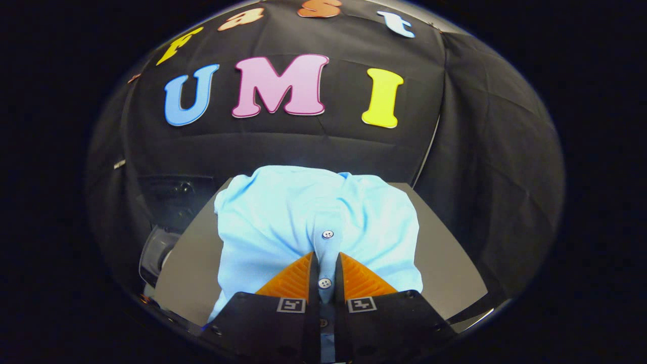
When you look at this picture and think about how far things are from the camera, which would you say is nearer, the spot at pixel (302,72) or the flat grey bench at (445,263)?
The flat grey bench at (445,263).
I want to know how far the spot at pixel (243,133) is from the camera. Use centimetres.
56.1cm.
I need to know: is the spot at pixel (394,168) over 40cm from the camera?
Yes.
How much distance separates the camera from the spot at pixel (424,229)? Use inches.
7.9in.
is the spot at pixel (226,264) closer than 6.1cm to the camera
No.
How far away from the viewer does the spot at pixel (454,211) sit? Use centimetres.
59.7cm.
